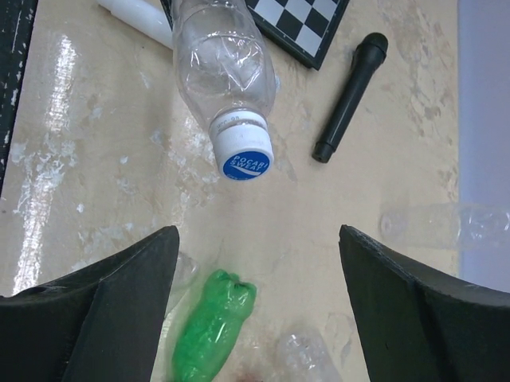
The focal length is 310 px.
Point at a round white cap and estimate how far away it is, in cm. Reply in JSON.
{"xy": [243, 150], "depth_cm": 15.1}
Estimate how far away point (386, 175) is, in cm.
52.5
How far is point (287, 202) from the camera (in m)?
0.442
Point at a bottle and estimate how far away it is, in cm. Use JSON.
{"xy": [221, 60], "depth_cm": 16.6}
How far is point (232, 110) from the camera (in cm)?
16.2
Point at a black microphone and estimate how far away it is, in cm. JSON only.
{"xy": [369, 57], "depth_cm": 48.0}
